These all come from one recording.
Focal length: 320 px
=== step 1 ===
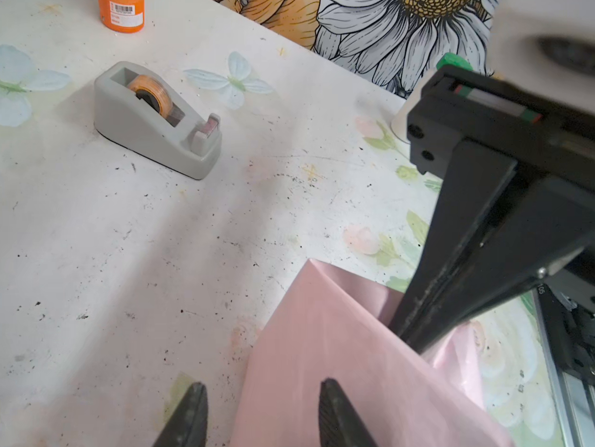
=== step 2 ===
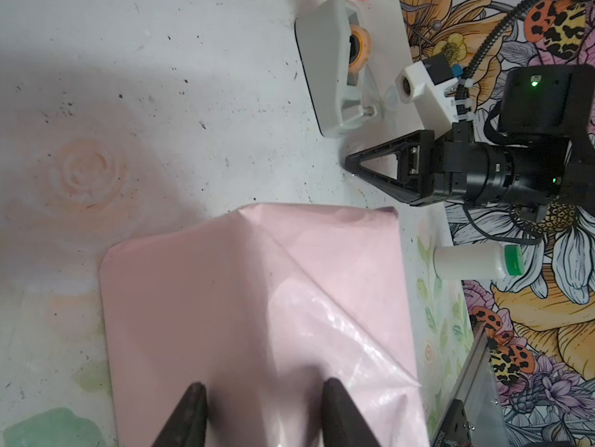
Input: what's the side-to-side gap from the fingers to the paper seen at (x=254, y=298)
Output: 0.2 centimetres to the left.
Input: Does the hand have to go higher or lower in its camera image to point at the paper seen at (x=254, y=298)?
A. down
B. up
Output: B.
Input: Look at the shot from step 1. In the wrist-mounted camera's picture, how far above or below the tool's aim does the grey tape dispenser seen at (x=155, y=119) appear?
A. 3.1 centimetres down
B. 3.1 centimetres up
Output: B.
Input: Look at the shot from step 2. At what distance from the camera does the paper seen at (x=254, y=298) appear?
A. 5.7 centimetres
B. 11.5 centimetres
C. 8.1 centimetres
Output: C.
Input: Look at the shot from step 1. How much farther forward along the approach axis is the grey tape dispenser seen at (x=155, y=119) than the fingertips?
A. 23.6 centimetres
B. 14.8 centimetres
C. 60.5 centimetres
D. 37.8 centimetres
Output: A.
